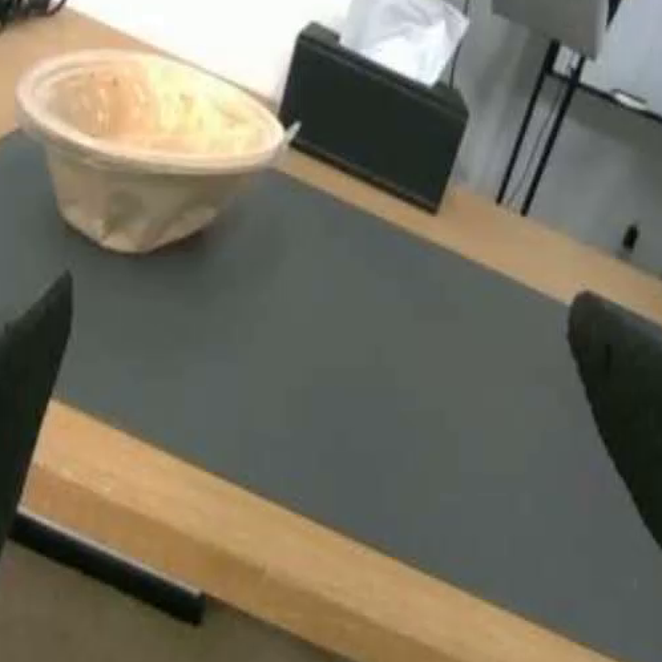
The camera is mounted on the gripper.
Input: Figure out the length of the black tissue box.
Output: About 19.3 cm.
